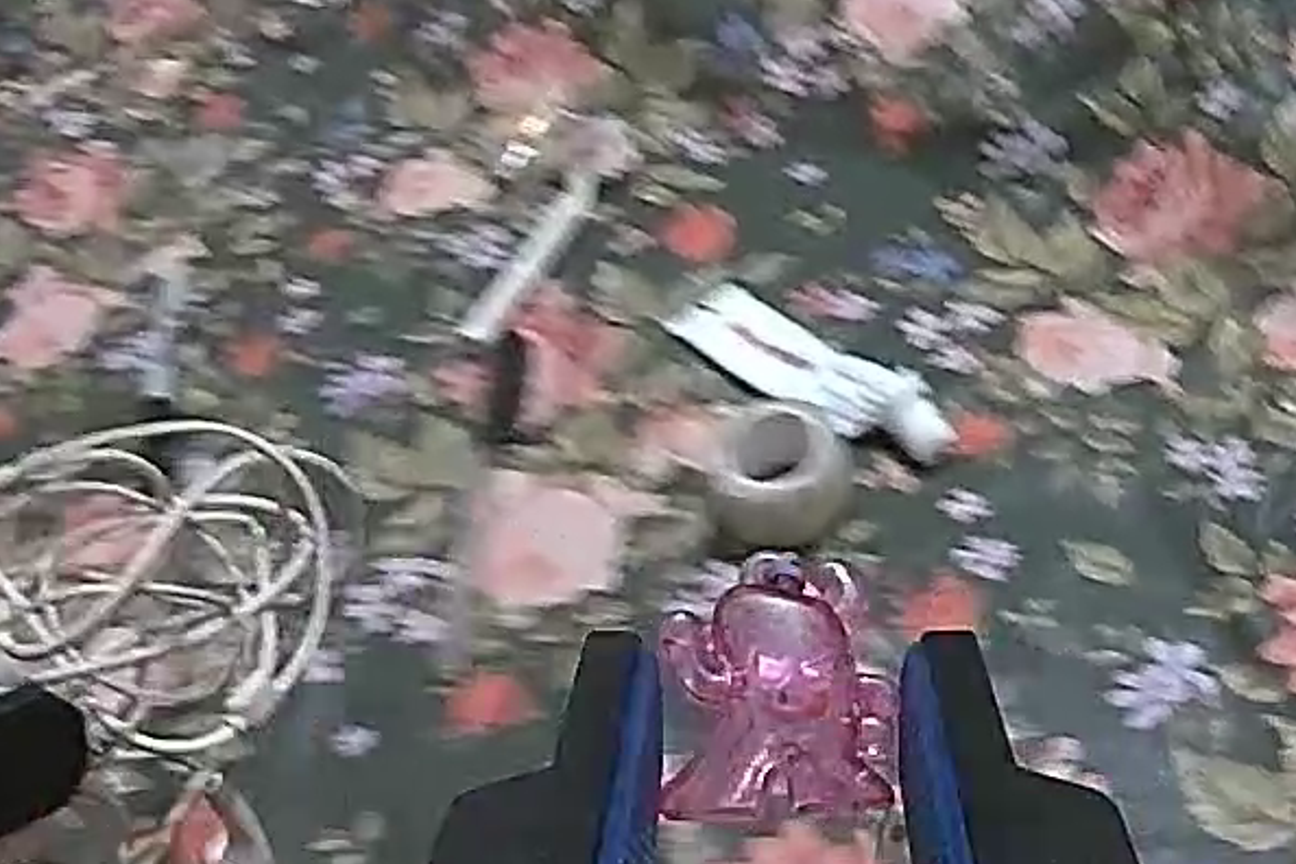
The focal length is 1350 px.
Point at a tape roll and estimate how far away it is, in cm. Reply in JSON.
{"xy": [780, 474], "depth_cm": 37.6}
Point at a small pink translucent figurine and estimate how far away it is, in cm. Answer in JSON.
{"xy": [769, 662], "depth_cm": 12.3}
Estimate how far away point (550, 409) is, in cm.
41.7
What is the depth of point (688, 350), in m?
0.425
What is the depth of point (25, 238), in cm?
51.5
